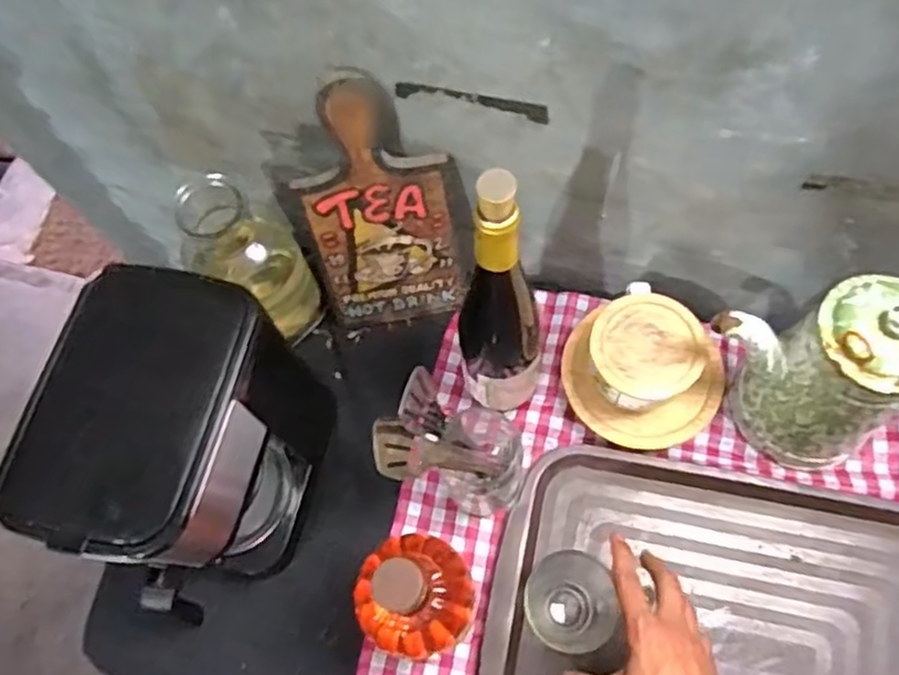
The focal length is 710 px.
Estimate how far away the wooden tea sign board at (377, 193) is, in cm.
66.4
